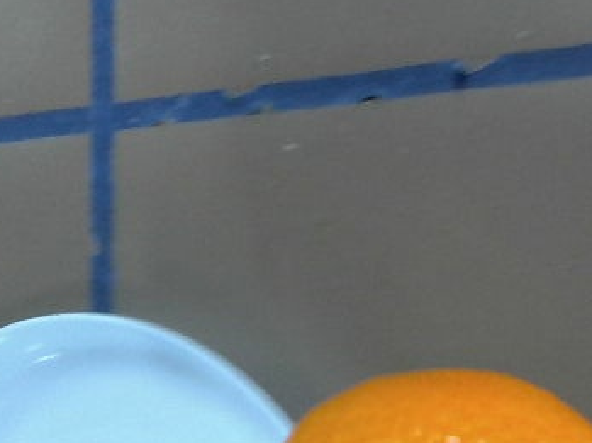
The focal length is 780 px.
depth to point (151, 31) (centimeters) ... 28
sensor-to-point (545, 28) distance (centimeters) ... 23
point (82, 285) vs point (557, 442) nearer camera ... point (557, 442)
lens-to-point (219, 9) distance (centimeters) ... 27
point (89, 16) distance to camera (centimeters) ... 29
